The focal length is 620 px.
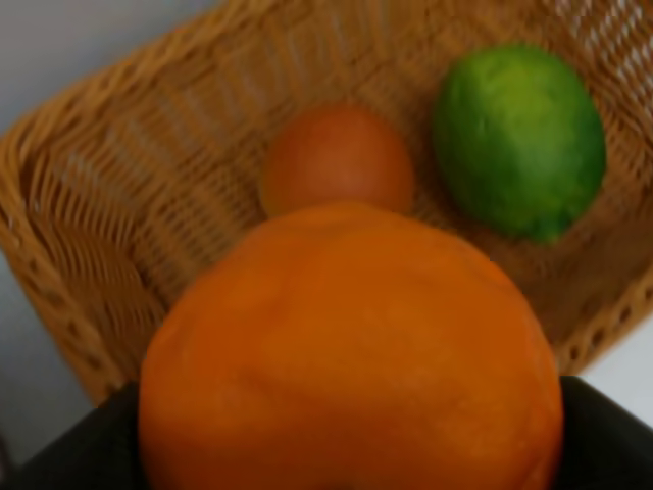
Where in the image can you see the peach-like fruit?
(337,160)

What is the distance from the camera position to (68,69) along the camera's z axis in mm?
301

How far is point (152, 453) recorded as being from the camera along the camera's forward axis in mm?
100

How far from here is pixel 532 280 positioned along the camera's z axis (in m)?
0.28

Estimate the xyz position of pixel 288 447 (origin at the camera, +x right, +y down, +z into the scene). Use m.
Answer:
(-0.006, 0.027, 0.086)

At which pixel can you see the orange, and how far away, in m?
(347, 348), 0.087 m

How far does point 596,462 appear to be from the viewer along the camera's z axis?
0.10 meters

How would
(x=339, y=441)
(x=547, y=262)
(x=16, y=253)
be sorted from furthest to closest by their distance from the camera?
(x=547, y=262)
(x=16, y=253)
(x=339, y=441)

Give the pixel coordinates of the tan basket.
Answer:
[92, 235]

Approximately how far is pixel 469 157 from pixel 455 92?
0.090 ft

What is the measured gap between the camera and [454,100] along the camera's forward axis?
251mm

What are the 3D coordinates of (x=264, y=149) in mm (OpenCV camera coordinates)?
(-31, -47, 291)

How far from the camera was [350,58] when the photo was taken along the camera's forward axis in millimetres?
301

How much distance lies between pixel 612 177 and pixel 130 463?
0.26m

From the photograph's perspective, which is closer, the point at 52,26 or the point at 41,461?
the point at 41,461

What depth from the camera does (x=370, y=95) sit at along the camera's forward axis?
29.9 centimetres

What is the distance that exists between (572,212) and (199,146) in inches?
6.47

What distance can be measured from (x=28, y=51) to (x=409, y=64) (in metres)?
0.18

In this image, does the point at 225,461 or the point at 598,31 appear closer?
the point at 225,461

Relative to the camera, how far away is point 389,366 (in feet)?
0.28
